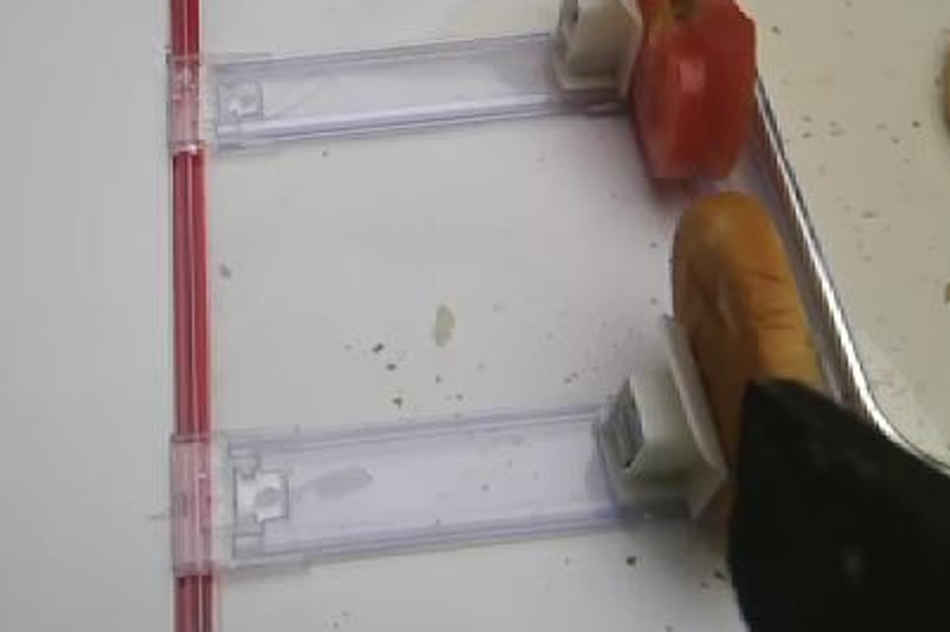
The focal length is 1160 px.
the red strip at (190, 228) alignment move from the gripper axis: 45 millimeters left, 67 millimeters down
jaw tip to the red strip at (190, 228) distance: 238 millimeters
